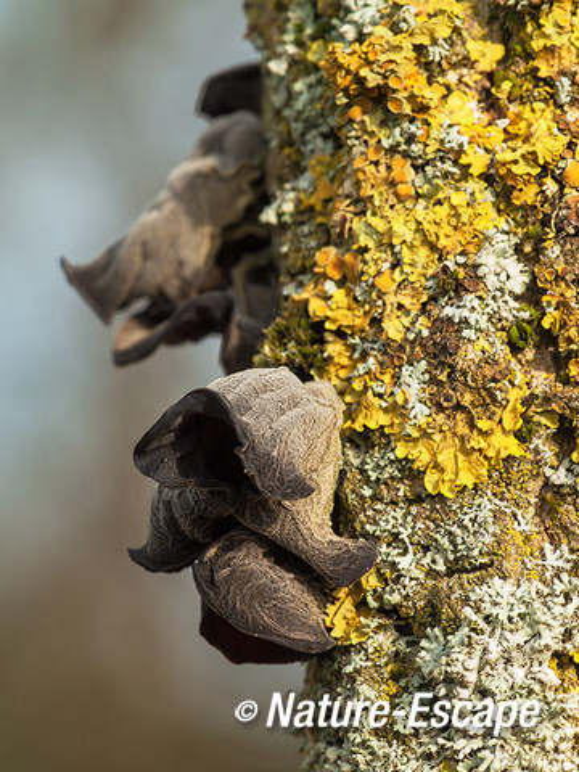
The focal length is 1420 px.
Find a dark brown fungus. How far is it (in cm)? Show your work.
Pixel: (251, 509)
Opposite edges: (235, 373), (274, 660)
Span in the image = √((274 - 235)² + (660 - 373)²) = 290 px
Actual span ≈ 4.5 cm
Depth = focal length · actual span / span in the image = 1420 · 4.5 / 290 = 22.0 cm
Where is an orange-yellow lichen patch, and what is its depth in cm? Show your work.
Pixel: (353, 611)
Opposite edges: (340, 642), (373, 570)
Span in the image = √((373 - 340)² + (642 - 570)²) = 79 px
Actual span ≈ 1.3 cm
Depth = focal length · actual span / span in the image = 1420 · 1.3 / 79 = 23.4 cm
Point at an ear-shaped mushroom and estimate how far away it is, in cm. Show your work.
Pixel: (264, 460)
Opposite edges: (187, 396), (373, 554)
Span in the image = √((373 - 187)² + (554 - 396)²) = 244 px
Actual span ≈ 3.8 cm
Depth = focal length · actual span / span in the image = 1420 · 3.8 / 244 = 22.1 cm
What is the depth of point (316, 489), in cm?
22.7
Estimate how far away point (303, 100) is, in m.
0.265
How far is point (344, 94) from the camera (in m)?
0.243
